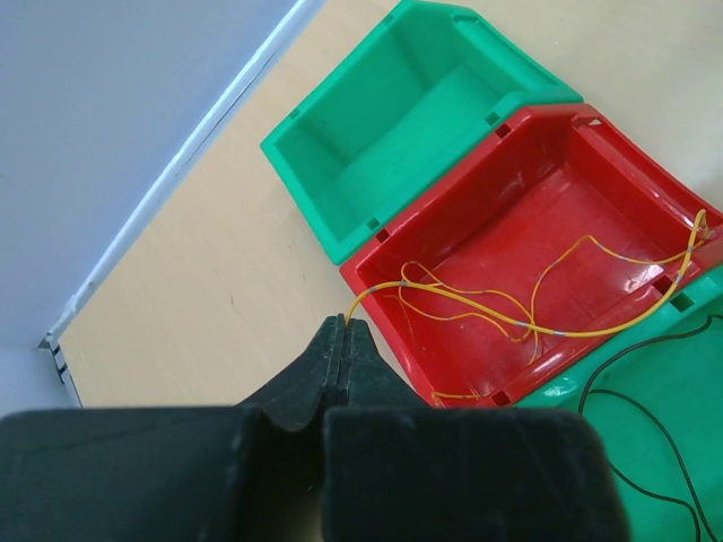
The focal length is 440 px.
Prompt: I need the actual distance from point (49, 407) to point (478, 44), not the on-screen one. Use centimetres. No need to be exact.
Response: 58cm

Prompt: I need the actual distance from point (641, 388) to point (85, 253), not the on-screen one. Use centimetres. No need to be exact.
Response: 56cm

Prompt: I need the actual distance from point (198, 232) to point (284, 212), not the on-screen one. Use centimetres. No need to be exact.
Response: 11cm

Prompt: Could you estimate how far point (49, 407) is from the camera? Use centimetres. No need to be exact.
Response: 51cm

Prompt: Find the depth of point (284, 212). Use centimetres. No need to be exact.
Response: 40cm

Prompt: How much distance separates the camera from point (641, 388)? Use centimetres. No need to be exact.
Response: 25cm

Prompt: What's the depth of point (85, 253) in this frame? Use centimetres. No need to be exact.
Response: 51cm

